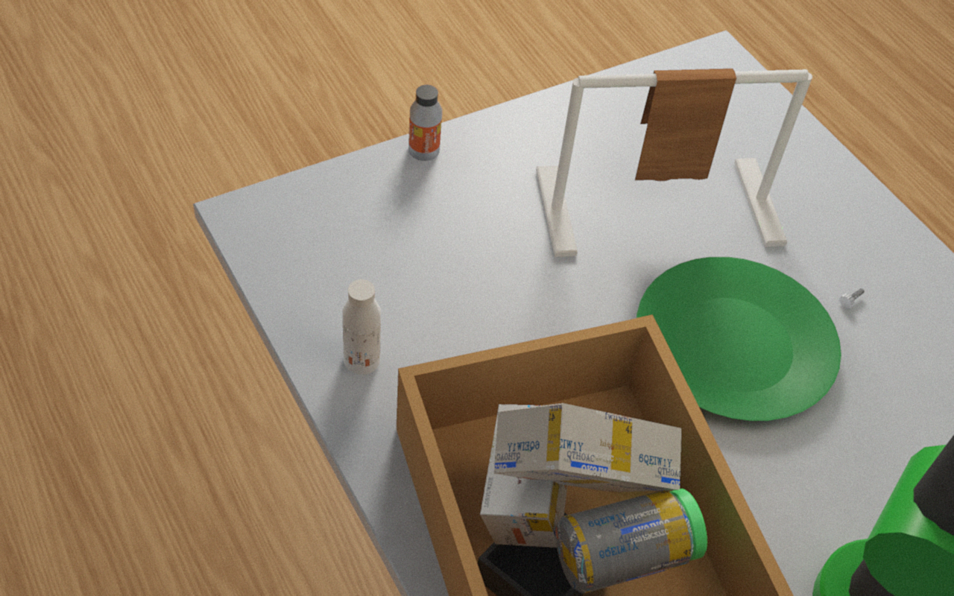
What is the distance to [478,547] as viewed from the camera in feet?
4.25

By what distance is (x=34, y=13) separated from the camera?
9.389 feet

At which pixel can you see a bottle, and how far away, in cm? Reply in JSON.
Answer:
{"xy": [425, 124], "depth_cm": 161.4}

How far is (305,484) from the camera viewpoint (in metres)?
2.11

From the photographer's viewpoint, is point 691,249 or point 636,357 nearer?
point 636,357

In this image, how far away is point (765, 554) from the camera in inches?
46.58

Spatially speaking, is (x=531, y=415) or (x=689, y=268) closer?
(x=531, y=415)

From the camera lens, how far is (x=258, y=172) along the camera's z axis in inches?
101.71

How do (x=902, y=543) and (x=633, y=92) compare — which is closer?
(x=902, y=543)

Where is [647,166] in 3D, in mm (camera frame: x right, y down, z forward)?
(221, -171, 1552)

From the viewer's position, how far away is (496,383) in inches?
53.18

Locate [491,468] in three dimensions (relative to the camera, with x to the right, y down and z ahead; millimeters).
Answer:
(15, 174, 1220)

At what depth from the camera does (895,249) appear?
1.62 m

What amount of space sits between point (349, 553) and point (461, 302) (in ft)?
2.31

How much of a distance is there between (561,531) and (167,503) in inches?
42.82

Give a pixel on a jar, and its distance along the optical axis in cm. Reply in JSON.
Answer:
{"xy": [630, 539], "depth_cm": 115.9}

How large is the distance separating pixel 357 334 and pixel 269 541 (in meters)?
0.79

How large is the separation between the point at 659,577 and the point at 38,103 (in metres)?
1.96

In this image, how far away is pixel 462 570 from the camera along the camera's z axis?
1.16 m
